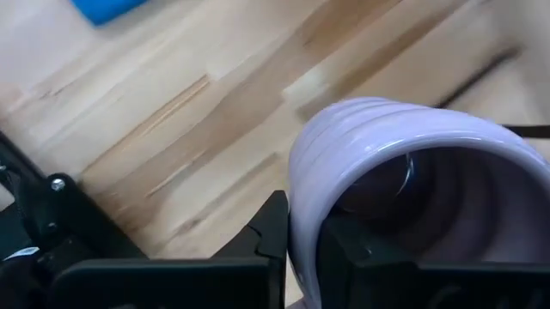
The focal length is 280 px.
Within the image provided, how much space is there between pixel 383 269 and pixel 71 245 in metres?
0.26

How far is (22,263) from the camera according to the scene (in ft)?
0.64

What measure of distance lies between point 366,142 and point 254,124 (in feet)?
0.65

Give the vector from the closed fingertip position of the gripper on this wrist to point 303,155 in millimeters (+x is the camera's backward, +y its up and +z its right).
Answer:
(-2, 19, 1)

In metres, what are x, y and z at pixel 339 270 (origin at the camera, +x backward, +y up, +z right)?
(-0.067, -0.028, 0.015)

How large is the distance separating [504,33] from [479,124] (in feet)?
1.10

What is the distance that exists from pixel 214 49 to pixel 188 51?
0.92 inches

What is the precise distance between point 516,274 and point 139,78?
275 mm

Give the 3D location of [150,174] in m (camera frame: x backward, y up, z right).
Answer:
(-0.259, -0.017, -0.117)

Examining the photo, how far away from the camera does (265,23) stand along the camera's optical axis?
0.26 meters

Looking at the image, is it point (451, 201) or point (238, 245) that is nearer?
point (238, 245)

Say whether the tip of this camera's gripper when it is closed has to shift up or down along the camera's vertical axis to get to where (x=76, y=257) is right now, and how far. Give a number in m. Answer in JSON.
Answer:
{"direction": "down", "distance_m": 0.058}

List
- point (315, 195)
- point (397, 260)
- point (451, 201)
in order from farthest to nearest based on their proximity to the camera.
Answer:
point (451, 201) > point (315, 195) > point (397, 260)

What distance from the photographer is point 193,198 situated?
269 mm

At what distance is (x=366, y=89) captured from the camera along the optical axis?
0.29 metres

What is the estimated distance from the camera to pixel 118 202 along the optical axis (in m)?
0.26

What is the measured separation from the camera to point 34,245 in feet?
0.73

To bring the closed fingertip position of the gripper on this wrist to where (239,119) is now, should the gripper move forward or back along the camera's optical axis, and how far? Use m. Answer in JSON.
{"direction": "forward", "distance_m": 0.160}

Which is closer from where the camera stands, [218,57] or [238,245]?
[238,245]

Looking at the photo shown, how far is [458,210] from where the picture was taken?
12.5 cm

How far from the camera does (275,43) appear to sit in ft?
0.88

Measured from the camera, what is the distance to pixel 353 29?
28.1cm

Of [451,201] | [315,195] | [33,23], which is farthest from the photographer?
[33,23]

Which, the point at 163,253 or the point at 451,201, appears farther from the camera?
the point at 163,253

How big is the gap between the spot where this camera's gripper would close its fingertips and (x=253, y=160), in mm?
172

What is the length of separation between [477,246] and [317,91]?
202mm

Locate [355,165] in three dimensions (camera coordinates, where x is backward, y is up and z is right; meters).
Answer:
(-0.077, -0.002, 0.022)
